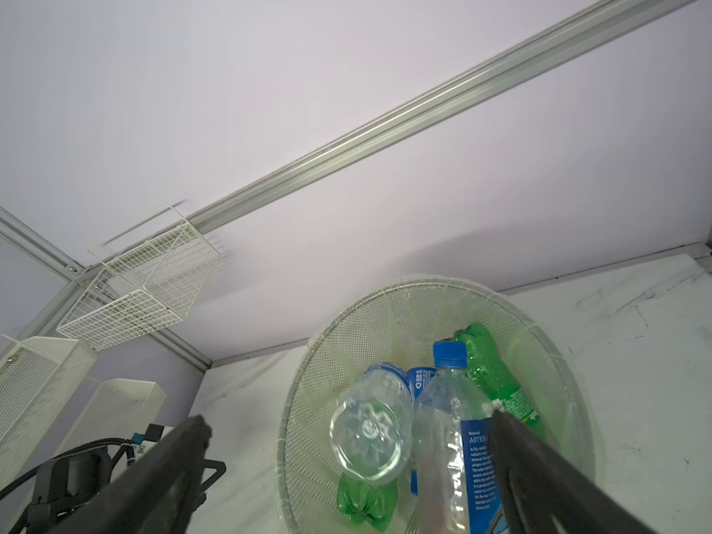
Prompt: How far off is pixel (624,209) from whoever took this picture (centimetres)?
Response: about 50.2 cm

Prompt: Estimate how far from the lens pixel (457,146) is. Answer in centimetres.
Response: about 44.5 cm

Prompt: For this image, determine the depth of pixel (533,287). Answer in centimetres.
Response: about 59.6 cm

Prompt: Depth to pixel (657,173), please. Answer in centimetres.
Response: about 46.1 cm

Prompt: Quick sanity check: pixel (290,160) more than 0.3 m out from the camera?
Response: yep

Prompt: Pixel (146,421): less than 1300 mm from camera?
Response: yep

